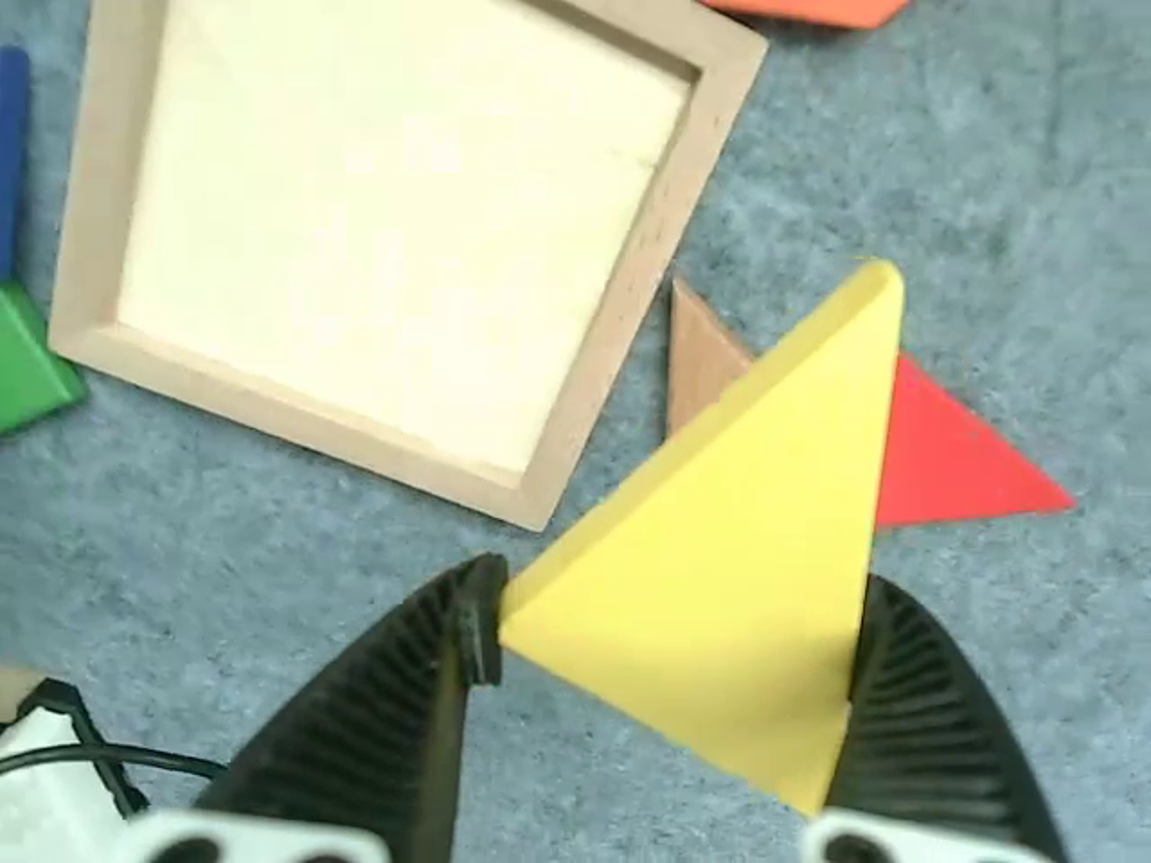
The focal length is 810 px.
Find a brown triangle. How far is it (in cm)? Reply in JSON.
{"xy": [700, 349], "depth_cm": 18.0}
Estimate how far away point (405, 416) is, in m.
0.197
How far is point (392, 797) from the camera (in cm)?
8.1
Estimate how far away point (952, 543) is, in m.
0.211
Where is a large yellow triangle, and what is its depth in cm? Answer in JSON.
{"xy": [738, 594], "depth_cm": 10.6}
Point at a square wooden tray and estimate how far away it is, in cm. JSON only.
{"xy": [619, 349], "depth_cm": 18.1}
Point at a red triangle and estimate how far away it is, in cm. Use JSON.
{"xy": [952, 468], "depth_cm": 19.2}
